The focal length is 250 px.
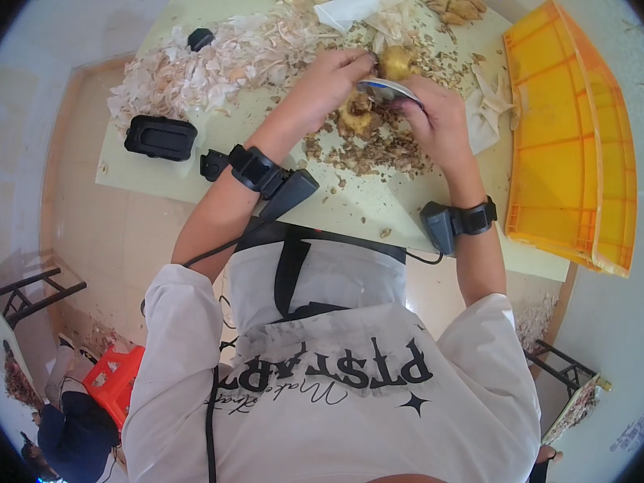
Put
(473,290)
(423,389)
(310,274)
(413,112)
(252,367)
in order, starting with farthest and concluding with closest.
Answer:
(310,274), (473,290), (252,367), (423,389), (413,112)

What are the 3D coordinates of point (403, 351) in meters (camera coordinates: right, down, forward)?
(0.104, 0.142, 0.283)

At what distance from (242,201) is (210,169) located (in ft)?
0.281

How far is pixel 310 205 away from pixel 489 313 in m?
0.271

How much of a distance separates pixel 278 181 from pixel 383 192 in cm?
13.7

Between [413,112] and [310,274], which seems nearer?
[413,112]

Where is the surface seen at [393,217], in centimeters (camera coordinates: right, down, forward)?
(9.3, -3.1, 31.3)

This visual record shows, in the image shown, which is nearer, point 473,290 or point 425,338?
point 425,338

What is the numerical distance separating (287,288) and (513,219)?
1.298 ft

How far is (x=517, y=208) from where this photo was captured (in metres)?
0.306

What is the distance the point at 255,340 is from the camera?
382 mm

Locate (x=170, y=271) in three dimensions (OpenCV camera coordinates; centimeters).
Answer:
(-17.5, 3.6, 24.6)

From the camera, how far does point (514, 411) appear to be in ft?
0.445

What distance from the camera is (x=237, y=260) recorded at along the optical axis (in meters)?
0.465

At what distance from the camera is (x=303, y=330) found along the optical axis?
36.6cm

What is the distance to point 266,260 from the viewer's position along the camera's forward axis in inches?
17.56

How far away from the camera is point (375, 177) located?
0.995 ft

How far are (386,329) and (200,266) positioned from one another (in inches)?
10.27

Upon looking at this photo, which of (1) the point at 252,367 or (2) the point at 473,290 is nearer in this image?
(1) the point at 252,367

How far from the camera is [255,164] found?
0.221 meters

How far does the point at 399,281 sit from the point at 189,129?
43.4cm

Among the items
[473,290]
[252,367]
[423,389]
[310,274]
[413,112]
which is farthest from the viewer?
[310,274]

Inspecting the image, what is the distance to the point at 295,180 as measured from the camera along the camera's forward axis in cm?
25.1
